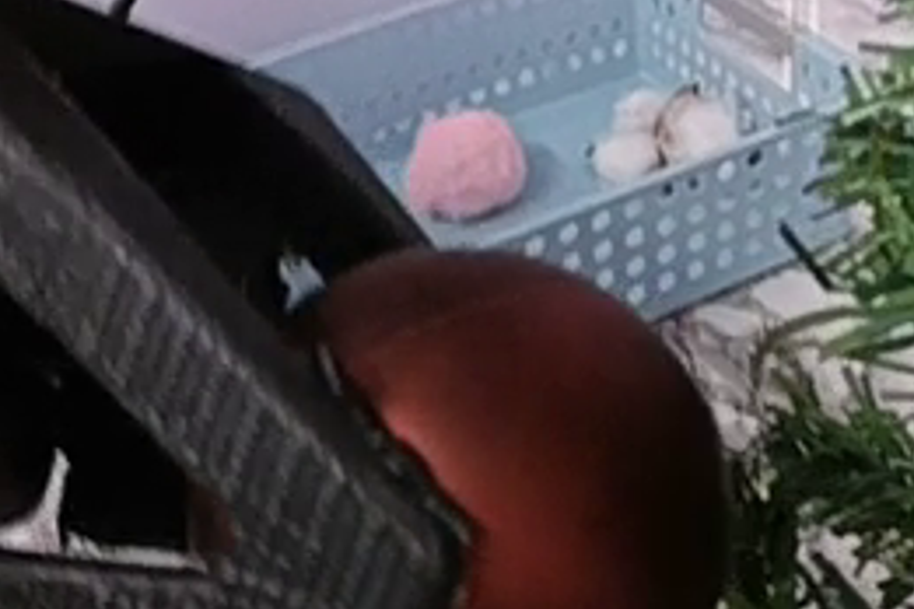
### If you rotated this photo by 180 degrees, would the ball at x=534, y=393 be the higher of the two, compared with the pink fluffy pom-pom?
yes

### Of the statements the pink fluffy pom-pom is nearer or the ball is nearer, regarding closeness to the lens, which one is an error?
the pink fluffy pom-pom is nearer

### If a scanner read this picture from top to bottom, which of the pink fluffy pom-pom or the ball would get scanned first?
the pink fluffy pom-pom

